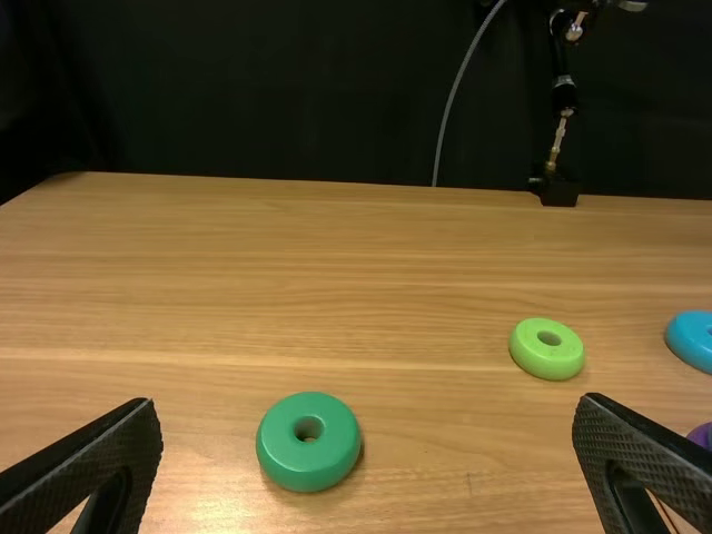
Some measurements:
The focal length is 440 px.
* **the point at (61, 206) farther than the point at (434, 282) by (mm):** 94
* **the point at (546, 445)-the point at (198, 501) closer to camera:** point at (198, 501)
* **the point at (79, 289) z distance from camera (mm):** 369
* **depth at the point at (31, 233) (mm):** 445
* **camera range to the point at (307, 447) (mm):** 230
